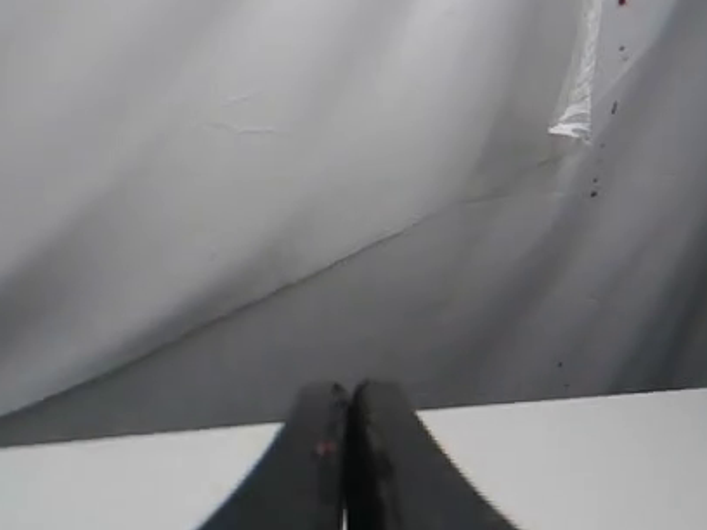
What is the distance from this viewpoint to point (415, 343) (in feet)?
3.689

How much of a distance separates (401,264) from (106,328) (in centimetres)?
36.3

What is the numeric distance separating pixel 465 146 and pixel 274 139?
9.57 inches

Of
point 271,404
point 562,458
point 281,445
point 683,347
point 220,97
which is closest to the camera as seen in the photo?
point 281,445

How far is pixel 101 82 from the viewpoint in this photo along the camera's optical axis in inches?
33.72

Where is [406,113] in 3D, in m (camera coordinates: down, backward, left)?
(-0.178, -0.996, -0.062)

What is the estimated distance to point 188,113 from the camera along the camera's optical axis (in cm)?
90.2

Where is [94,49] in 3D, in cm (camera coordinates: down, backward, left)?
(-21.4, -84.2, 25.7)

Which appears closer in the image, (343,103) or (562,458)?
(562,458)

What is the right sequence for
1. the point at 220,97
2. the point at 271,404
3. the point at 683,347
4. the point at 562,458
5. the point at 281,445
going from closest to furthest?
the point at 281,445 → the point at 562,458 → the point at 220,97 → the point at 271,404 → the point at 683,347

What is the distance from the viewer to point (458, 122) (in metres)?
1.025

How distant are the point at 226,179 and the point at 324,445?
0.870m

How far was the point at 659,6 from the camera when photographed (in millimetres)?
1061

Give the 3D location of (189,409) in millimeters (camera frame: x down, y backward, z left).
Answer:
(175, -1038, 199)

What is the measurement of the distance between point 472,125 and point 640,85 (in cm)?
24.0

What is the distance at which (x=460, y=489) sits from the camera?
0.087 meters

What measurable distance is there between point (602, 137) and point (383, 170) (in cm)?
30.6

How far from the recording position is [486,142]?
105.0 cm

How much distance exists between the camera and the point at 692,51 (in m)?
1.103

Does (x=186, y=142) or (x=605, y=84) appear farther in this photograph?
(x=605, y=84)

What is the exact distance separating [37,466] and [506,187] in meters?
0.650

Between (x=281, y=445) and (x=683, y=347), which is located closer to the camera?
(x=281, y=445)

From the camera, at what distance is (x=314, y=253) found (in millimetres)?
1021
